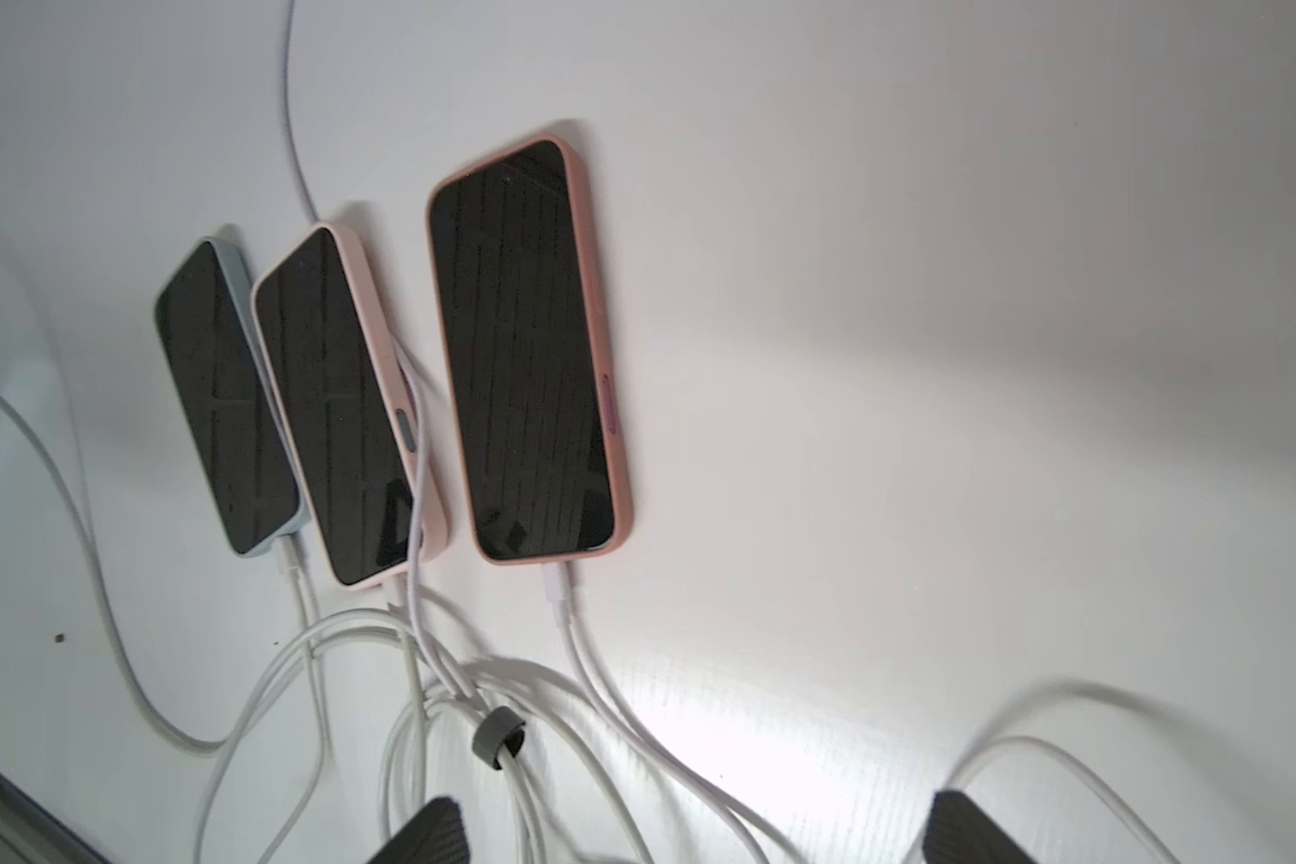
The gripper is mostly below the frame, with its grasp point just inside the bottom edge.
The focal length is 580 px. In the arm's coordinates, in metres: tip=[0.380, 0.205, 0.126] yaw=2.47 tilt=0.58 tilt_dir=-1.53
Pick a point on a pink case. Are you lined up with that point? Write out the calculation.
Pink case: pixel (381, 344)
Spot straight below the gripper: (833, 649)
Gap right in the picture ≈ -0.207 m
Gap up in the picture ≈ 0.111 m
Picture right, in the arm's axes = (cos(yaw), sin(yaw)) = (cos(2.47), sin(2.47)) = (-0.783, 0.622)
Picture up, in the arm's axes = (-sin(yaw), cos(yaw)) = (-0.622, -0.783)
Move = gap right × picture right + gap up × picture up = -0.207 × (-0.783, 0.622) + 0.111 × (-0.622, -0.783) = (0.093, -0.216) m
Goal = tip + move = (0.380, 0.205) + (0.093, -0.216) = (0.473, -0.011) m
Distance to move = √(0.093² + (-0.216)²) = 0.235 m
Lined up (within 0.02 m)? 0.235 ≥ 0.02, so no
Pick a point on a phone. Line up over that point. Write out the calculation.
Phone: pixel (507, 216)
Spot straight below the gripper: (833, 649)
Gap right in the picture ≈ -0.132 m
Gap up in the picture ≈ 0.153 m
Picture right, in the arm's axes = (cos(yaw), sin(yaw)) = (cos(2.47), sin(2.47)) = (-0.783, 0.622)
Picture up, in the arm's axes = (-sin(yaw), cos(yaw)) = (-0.622, -0.783)
Move = gap right × picture right + gap up × picture up = -0.132 × (-0.783, 0.622) + 0.153 × (-0.622, -0.783) = (0.008, -0.202) m
Goal = tip + move = (0.380, 0.205) + (0.008, -0.202) = (0.388, 0.003) m
Distance to move = √(0.008² + (-0.202)²) = 0.202 m
Lined up before the move (within 0.02 m)? 0.202 ≥ 0.02, so no
